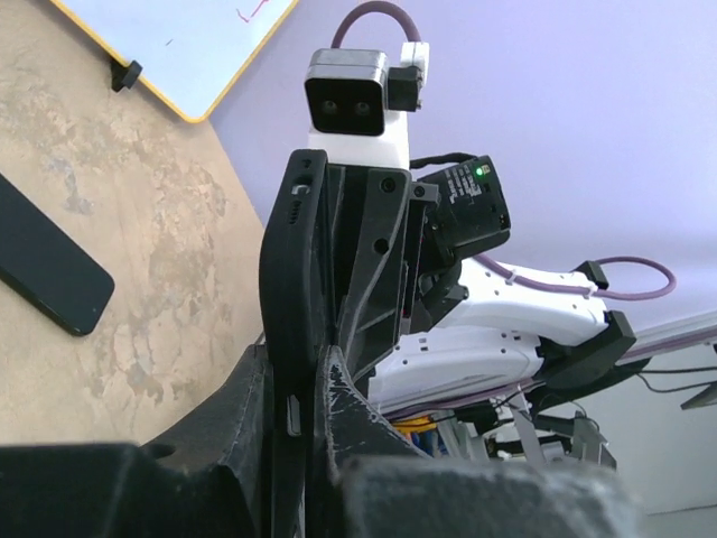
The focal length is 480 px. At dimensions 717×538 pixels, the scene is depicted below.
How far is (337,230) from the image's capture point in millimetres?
263

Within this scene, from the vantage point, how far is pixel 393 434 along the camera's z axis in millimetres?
78

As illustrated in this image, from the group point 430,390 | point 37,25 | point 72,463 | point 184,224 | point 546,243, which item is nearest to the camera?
point 72,463

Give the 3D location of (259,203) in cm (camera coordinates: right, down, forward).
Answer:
(-16.8, -11.0, 80.5)

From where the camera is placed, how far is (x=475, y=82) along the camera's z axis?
691 mm

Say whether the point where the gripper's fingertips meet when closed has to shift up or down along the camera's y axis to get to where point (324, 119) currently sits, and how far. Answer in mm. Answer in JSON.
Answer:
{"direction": "up", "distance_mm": 109}

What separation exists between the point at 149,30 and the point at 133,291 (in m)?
0.304

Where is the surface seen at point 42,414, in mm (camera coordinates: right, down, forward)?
(-227, 104, 326)

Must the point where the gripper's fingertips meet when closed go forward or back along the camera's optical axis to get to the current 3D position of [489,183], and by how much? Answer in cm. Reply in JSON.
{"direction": "forward", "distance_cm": 18.3}

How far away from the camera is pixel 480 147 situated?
0.724 m

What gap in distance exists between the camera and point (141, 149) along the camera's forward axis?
545 mm

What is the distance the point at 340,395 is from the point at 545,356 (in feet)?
1.581

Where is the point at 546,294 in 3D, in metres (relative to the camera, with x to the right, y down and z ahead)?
(0.177, 0.024, 0.470)

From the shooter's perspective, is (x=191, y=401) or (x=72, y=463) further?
(x=191, y=401)

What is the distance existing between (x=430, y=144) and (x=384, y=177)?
0.508 m

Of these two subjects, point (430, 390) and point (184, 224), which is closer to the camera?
point (184, 224)

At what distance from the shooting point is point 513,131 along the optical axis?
27.92 inches

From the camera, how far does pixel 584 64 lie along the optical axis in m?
0.664

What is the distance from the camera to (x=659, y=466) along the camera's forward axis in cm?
271.2

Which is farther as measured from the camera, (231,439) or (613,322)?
(613,322)

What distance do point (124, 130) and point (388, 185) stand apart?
40.5 cm

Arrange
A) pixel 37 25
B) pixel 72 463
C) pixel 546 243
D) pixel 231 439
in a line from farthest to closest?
pixel 546 243 → pixel 37 25 → pixel 231 439 → pixel 72 463

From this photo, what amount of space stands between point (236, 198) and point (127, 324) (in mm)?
339

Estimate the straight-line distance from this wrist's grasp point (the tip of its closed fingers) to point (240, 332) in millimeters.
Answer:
488

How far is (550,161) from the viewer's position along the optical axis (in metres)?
0.718

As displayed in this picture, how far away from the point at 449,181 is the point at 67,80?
0.402m

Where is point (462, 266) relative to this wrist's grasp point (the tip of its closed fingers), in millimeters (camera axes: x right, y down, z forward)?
(103, -29, 258)
